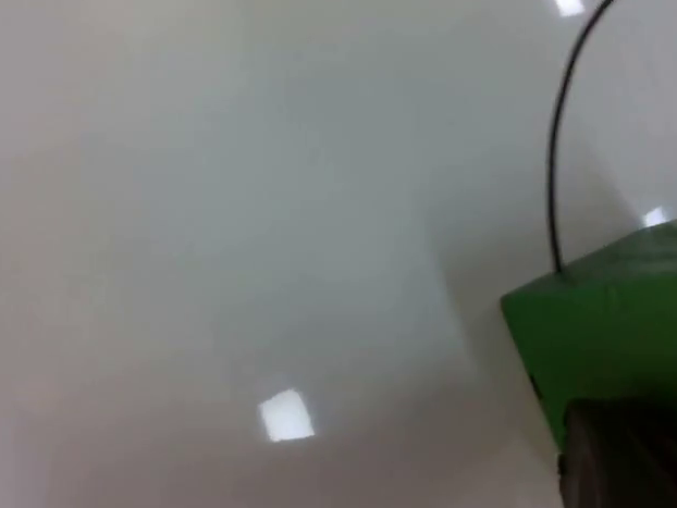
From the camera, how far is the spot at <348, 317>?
135 mm.
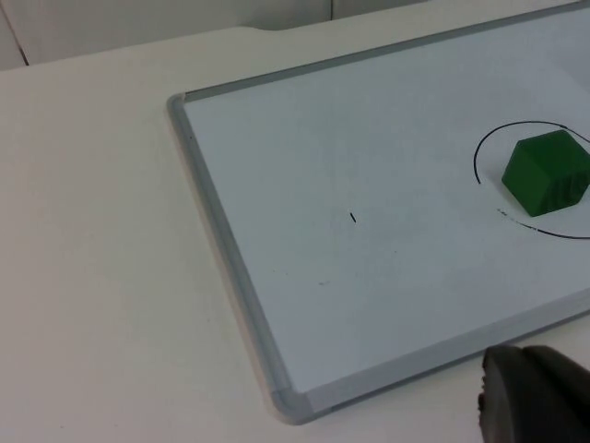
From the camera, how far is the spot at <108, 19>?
680 mm.
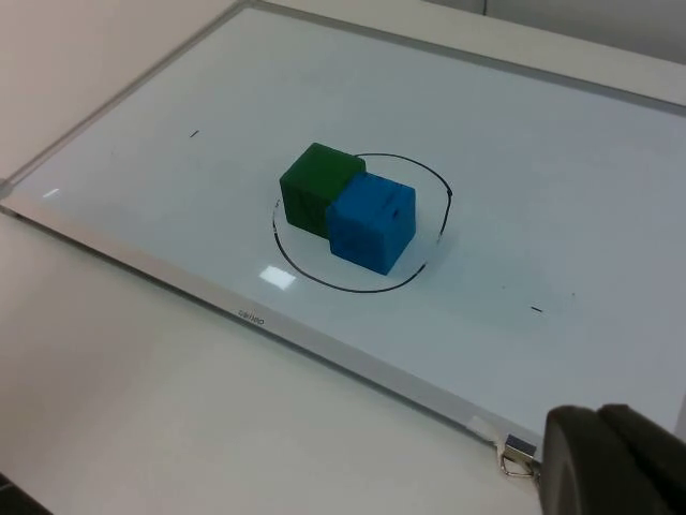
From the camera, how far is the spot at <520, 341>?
450 mm.
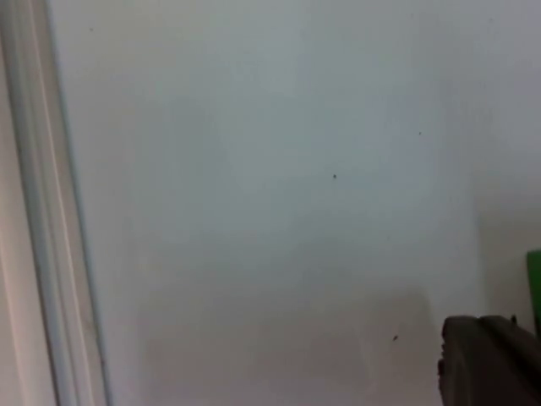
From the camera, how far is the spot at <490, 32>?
157 mm.
